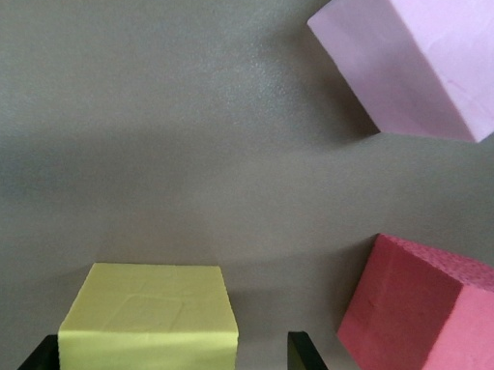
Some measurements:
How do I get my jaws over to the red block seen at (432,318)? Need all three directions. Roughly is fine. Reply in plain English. 100 mm to the right, 17 mm up and 19 mm back to reach the red block seen at (432,318).
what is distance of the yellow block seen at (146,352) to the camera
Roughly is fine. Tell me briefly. Roughly 126 mm from the viewpoint.
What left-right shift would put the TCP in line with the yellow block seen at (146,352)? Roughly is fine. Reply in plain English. For the yellow block seen at (146,352): 9 mm to the left.
